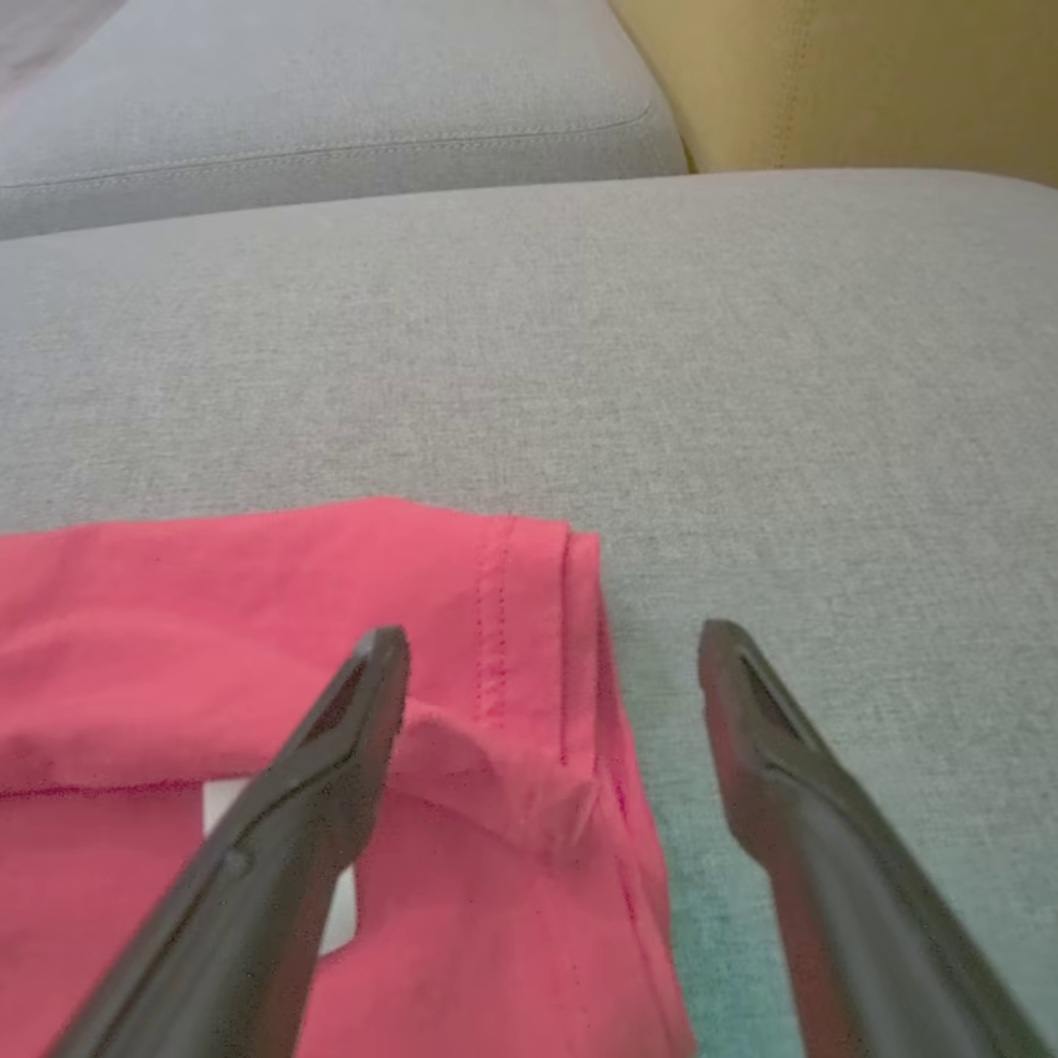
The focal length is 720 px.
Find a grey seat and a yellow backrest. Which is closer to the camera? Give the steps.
Grey seat: at (237, 105), depth ≈ 51.5 cm
Yellow backrest: at (994, 85), depth ≈ 45.6 cm
Compare the depths: 45.6 < 51.5
Closer to the camera: yellow backrest
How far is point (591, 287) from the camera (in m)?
0.274
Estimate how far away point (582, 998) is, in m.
0.123
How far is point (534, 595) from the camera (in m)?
0.146
